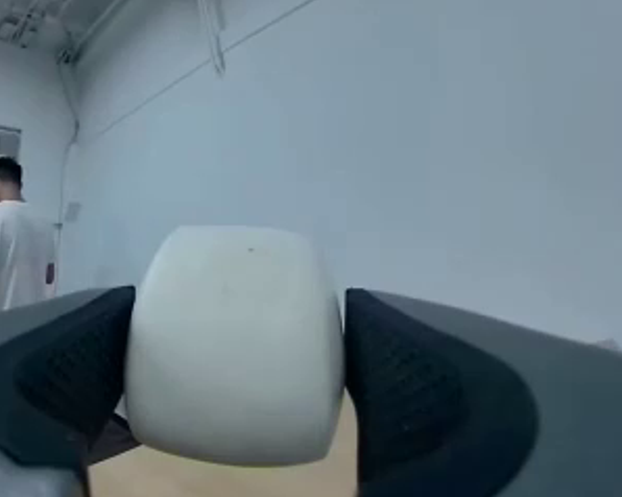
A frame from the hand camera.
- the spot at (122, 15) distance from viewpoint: 1.53 meters
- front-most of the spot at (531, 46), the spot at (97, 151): the spot at (531, 46)
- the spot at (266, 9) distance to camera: 1.08 meters
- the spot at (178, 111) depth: 1.36 meters
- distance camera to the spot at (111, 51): 1.66 meters
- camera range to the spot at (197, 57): 1.27 meters
